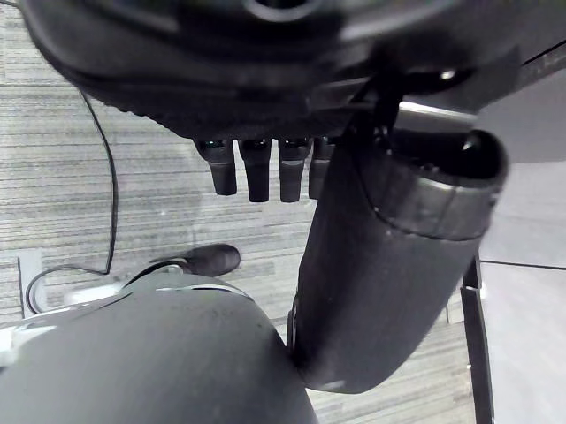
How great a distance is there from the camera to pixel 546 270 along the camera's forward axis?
579 millimetres

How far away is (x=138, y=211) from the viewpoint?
0.541 meters

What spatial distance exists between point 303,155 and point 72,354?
0.413 ft

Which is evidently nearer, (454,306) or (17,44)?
(17,44)

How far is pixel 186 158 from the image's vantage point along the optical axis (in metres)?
0.568

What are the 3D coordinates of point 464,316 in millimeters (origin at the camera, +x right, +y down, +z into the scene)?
(470, 260, 746)

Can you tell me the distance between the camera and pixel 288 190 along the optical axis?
7.01 inches

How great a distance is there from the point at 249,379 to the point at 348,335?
0.035m

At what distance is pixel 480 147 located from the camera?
0.164ft

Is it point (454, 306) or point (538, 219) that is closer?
point (538, 219)

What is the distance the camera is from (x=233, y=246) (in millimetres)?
587

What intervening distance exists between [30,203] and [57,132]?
14.9 cm

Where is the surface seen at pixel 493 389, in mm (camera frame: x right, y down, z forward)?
(555, 467, 752)

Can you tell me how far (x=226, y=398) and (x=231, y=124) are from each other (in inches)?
2.87

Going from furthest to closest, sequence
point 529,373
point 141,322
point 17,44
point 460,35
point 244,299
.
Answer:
point 529,373 → point 17,44 → point 244,299 → point 141,322 → point 460,35

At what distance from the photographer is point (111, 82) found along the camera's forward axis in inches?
1.92

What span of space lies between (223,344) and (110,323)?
49mm

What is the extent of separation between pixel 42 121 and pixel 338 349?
715 mm

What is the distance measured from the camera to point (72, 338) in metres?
0.097

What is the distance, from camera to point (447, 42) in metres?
0.043

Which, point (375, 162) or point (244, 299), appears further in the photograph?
point (244, 299)

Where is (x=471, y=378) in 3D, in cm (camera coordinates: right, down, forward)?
(49.5, 43.6, 75.3)

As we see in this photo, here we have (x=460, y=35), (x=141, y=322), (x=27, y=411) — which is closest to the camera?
(x=460, y=35)
